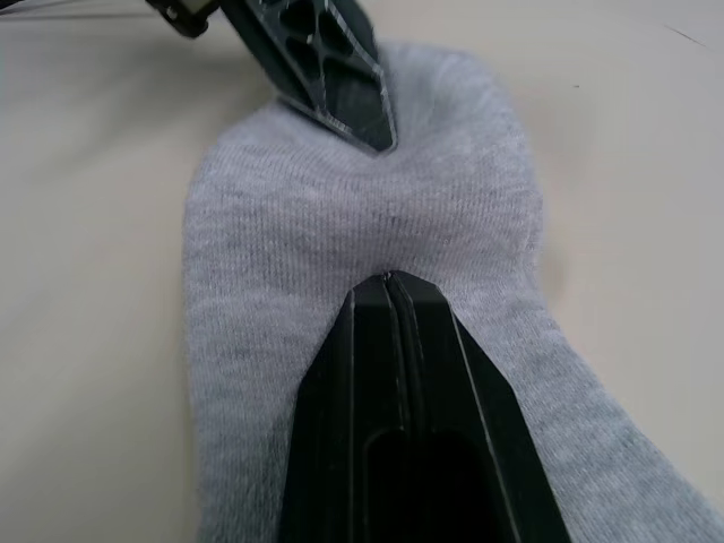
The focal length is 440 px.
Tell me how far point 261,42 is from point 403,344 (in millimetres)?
93

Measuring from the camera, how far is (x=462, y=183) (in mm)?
100

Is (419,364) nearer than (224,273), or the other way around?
(419,364)

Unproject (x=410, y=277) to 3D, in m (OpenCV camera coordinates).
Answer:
(0.009, 0.002, 0.088)

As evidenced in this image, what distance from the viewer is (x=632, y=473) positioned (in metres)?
0.071

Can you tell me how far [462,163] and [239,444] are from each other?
7.6 cm

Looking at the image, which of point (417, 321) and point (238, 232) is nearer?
point (417, 321)

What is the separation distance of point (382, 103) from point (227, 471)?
9.7 cm

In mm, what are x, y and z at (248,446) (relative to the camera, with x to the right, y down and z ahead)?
(-19, 30, 74)

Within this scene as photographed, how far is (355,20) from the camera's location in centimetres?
12.1

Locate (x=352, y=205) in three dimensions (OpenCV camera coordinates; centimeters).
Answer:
(-0.2, -1.4, 9.7)

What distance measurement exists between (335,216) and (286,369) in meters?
0.034

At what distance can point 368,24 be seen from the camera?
125 millimetres

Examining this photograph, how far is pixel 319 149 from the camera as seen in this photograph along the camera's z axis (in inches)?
4.50

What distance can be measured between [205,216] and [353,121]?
0.156ft

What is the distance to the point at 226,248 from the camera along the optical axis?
9.5 cm

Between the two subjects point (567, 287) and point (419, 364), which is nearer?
point (419, 364)

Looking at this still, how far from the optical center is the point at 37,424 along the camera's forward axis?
10.0cm

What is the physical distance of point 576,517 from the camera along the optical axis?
0.067 m

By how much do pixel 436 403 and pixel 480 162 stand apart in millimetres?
65

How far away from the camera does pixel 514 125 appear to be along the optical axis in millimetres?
119
